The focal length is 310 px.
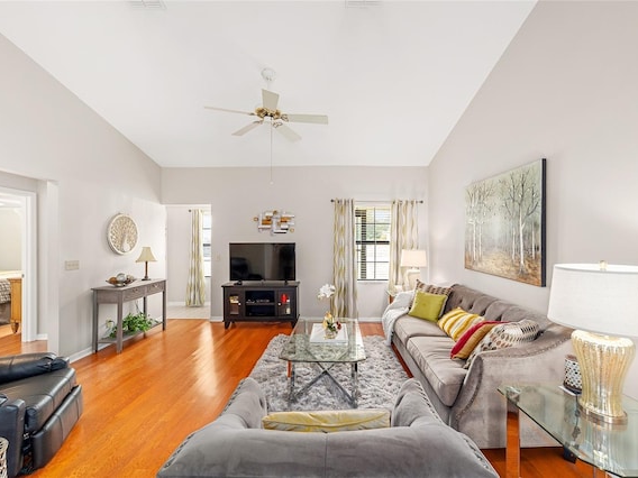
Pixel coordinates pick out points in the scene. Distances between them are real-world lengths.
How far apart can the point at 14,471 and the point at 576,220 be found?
4.06 meters

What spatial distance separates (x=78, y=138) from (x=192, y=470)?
4519 mm

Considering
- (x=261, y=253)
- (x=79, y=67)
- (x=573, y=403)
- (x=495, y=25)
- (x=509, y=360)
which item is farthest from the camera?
(x=261, y=253)

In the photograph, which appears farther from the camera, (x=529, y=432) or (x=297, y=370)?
(x=297, y=370)

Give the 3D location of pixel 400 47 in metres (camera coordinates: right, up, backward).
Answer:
(0.81, 1.90, -3.06)

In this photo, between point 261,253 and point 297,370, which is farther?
point 261,253

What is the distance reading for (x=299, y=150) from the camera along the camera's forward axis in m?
5.15

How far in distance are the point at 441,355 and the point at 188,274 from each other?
600 cm

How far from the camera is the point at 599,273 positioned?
54.0 inches

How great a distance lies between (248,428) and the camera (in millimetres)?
1185

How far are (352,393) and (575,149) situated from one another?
269cm

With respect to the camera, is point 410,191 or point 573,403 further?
point 410,191

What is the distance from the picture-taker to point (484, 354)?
207 centimetres

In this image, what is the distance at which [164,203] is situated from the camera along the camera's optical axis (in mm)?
5800

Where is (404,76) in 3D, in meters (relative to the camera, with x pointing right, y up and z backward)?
(0.97, 1.81, -3.43)

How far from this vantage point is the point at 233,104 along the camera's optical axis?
13.0 feet

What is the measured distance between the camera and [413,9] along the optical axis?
8.74ft

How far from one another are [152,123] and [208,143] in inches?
31.1

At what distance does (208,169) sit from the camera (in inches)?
227

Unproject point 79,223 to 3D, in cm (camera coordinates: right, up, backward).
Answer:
(-305, 19, -409)

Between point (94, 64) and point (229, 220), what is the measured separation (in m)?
2.86

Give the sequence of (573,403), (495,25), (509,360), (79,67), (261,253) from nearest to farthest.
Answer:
1. (573,403)
2. (509,360)
3. (495,25)
4. (79,67)
5. (261,253)

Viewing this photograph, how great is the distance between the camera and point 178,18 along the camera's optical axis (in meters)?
2.87
